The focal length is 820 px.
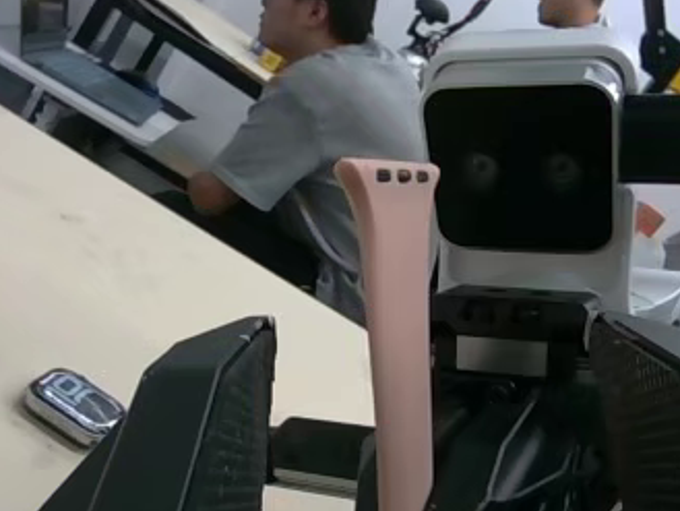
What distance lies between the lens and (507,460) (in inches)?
5.32

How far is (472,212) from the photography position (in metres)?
0.19

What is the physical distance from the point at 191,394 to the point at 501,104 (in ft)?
0.38

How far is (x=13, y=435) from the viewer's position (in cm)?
29.5

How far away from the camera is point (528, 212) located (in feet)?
0.59

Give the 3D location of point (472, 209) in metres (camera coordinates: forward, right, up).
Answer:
(0.186, 0.030, 0.010)

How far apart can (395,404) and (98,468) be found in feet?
0.16

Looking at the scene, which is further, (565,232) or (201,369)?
(565,232)

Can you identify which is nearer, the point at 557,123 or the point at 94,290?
the point at 557,123

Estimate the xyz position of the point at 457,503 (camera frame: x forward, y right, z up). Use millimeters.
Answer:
(122, 18, -38)

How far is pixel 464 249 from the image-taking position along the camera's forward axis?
0.629 feet

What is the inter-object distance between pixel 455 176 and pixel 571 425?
60mm

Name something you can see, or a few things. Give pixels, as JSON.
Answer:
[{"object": "band", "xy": [395, 458]}]

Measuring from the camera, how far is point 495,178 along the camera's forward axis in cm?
18.0

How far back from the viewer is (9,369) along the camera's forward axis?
32.7 centimetres

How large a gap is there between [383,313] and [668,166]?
8.9 cm

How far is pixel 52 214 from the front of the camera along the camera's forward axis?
481 mm

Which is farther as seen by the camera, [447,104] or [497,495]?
[447,104]
